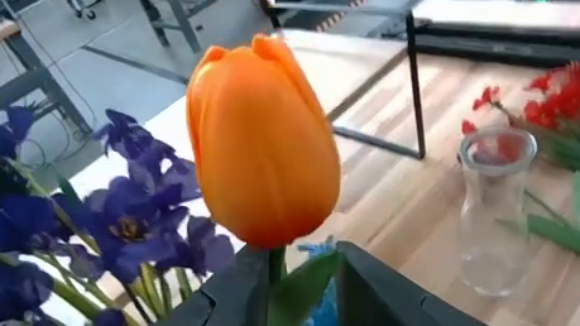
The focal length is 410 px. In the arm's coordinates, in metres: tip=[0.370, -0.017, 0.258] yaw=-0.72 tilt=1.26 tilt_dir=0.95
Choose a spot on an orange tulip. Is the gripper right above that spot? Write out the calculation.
Orange tulip: pixel (264, 138)
Spot straight below the gripper: (307, 261)
Gap right in the image ≈ 0.002 m
Gap up in the image ≈ -0.005 m, ignoring height (the point only appears above the landing spot because of the viewpoint)
Image right, in the arm's axes = (cos(yaw), sin(yaw)) = (cos(-0.72), sin(-0.72)) = (0.752, -0.659)
Image up, in the arm's axes = (-sin(yaw), cos(yaw)) = (0.659, 0.752)
Move = gap right × image right + gap up × image up = 0.002 × (0.752, -0.659) + (-0.005) × (0.659, 0.752) = (-0.002, -0.005) m
Target = tip + move = (0.370, -0.017) + (-0.002, -0.005) = (0.368, -0.022) m
Distance to move = √((-0.002)² + (-0.005)²) = 0.005 m
Lined up (within 0.02 m)? 0.005 < 0.02, so yes
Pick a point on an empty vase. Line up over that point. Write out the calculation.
Empty vase: pixel (493, 206)
Spot straight below the gripper: (307, 261)
Gap right in the image ≈ 0.115 m
Gap up in the image ≈ 0.150 m
Image right, in the arm's axes = (cos(yaw), sin(yaw)) = (cos(-0.72), sin(-0.72)) = (0.752, -0.659)
Image up, in the arm's axes = (-sin(yaw), cos(yaw)) = (0.659, 0.752)
Move = gap right × image right + gap up × image up = 0.115 × (0.752, -0.659) + 0.150 × (0.659, 0.752) = (0.185, 0.037) m
Target = tip + move = (0.370, -0.017) + (0.185, 0.037) = (0.555, 0.020) m
Distance to move = √(0.185² + 0.037²) = 0.189 m
Lined up already (within 0.02 m)? 0.189 ≥ 0.02, so no
